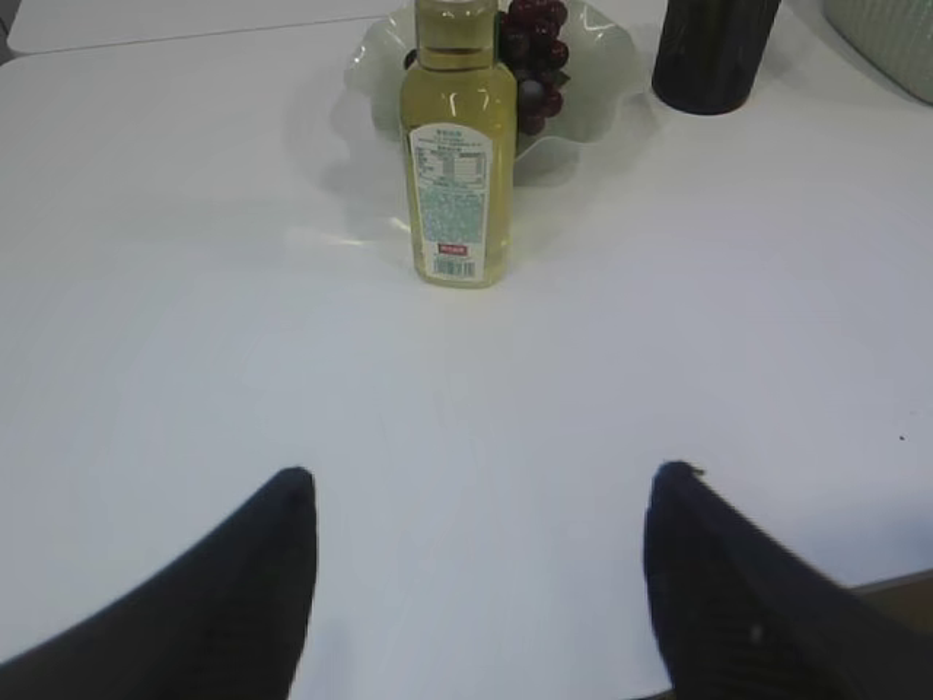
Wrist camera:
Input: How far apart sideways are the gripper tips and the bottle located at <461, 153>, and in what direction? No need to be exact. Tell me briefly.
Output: Around 7 millimeters to the left.
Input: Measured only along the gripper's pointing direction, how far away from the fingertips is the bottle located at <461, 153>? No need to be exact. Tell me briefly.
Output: 285 millimeters more.
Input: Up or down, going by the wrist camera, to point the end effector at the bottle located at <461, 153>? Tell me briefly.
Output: Up in the wrist-cam view.
